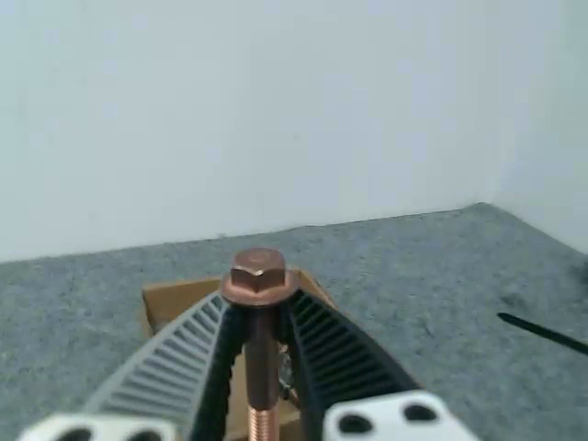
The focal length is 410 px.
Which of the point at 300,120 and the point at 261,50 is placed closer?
the point at 261,50

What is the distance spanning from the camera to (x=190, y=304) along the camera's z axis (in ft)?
1.19

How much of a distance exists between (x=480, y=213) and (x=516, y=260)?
0.515 feet

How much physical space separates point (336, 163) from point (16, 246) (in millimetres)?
386

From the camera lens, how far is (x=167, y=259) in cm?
46.3

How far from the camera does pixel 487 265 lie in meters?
0.56

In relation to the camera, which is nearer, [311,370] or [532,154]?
[311,370]

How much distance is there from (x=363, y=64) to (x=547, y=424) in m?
0.42

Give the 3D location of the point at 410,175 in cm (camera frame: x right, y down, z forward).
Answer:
(18.4, -7.1, 65.1)

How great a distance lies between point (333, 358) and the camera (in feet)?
0.30

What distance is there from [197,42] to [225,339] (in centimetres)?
38.8

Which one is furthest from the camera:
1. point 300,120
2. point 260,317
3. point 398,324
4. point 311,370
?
point 300,120

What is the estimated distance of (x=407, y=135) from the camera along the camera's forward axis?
0.61m

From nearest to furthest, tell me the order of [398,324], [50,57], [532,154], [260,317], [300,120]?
[260,317], [50,57], [398,324], [300,120], [532,154]

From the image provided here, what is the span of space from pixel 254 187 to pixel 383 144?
20.5 centimetres

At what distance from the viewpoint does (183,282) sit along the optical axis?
0.35m

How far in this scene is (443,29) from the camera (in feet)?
1.82

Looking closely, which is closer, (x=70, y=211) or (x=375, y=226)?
(x=70, y=211)

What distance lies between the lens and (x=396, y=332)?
1.343 ft

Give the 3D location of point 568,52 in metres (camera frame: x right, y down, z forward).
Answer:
(0.420, -0.257, 0.630)

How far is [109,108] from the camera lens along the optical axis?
1.326 ft

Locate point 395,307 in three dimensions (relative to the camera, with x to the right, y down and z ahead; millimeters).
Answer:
(110, 92, 445)

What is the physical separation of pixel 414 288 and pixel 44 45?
44.3 centimetres
